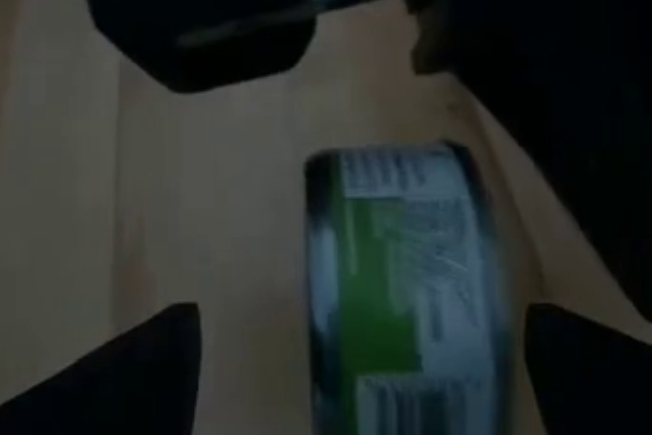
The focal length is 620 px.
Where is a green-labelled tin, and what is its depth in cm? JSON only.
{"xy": [408, 304], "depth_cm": 10.5}
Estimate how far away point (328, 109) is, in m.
0.242
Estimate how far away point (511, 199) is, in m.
0.217
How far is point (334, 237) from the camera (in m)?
0.111
